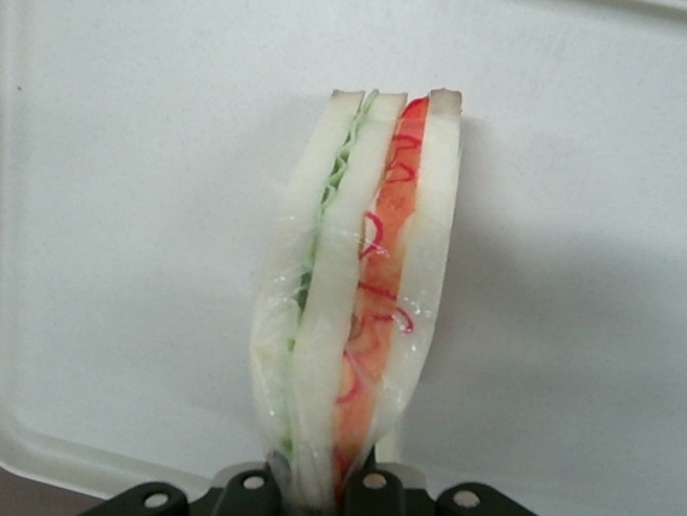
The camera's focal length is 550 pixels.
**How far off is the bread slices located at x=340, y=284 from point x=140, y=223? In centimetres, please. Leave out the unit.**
13.9

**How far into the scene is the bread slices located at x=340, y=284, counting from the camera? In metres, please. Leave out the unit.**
0.145

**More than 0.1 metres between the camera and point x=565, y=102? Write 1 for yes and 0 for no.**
1

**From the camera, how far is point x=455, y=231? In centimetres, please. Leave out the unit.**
22.4

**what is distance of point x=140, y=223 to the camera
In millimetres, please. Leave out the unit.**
249

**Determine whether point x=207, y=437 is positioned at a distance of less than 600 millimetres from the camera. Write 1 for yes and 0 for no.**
1

